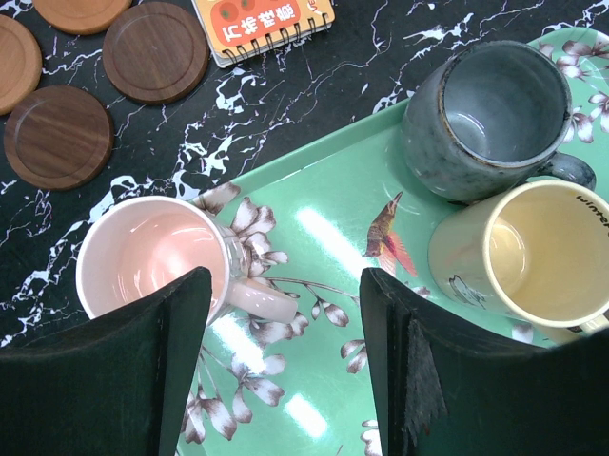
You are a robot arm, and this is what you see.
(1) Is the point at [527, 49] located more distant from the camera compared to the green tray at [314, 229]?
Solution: no
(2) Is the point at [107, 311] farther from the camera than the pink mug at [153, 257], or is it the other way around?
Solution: pink mug at [153, 257]
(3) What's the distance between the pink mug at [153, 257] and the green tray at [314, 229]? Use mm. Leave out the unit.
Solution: 127
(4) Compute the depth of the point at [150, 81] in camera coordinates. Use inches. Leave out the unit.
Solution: 12.2
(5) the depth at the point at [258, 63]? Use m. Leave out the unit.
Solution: 0.317
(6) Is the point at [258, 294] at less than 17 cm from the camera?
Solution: no
